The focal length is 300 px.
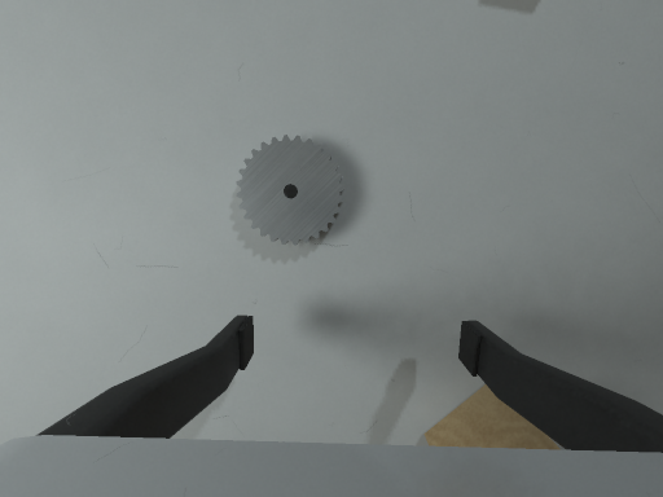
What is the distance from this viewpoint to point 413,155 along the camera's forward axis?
0.148 metres

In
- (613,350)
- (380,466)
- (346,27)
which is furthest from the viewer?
(613,350)

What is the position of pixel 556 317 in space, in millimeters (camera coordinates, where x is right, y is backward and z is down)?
(120, -160, 37)

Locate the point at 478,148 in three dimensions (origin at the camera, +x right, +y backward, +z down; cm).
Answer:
(7.2, -14.8, -5.0)

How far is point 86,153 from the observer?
0.146 m

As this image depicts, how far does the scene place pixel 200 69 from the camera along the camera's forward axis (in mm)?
142

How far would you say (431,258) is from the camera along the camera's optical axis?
0.155 metres

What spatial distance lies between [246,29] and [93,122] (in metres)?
0.086

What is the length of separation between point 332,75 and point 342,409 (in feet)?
0.568

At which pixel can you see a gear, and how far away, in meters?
(272,184), 0.139 meters

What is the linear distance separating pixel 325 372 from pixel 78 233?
0.479ft

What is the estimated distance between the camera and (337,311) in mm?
158

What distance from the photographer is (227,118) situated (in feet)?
0.475

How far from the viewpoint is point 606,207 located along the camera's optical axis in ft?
0.500

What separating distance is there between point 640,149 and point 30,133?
0.299 meters

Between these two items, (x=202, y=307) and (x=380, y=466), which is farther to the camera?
(x=202, y=307)

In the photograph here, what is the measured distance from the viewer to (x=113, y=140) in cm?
14.5

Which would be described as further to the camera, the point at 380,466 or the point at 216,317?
the point at 216,317
